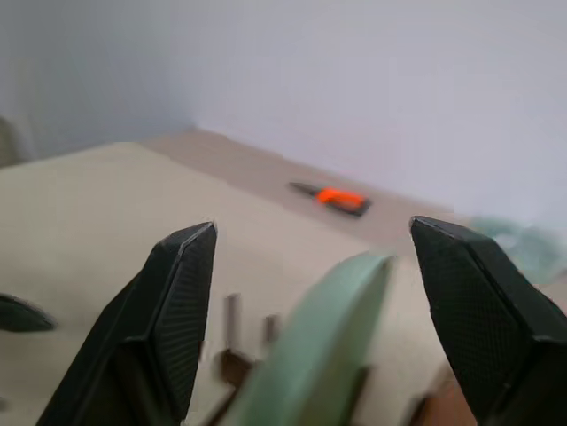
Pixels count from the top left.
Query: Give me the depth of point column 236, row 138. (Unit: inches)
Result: 33.8 inches.
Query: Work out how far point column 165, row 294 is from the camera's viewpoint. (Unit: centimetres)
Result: 6.5 centimetres.
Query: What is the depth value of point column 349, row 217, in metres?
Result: 0.601 metres.
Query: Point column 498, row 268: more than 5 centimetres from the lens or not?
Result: Yes.
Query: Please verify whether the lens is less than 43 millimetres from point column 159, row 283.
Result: No.
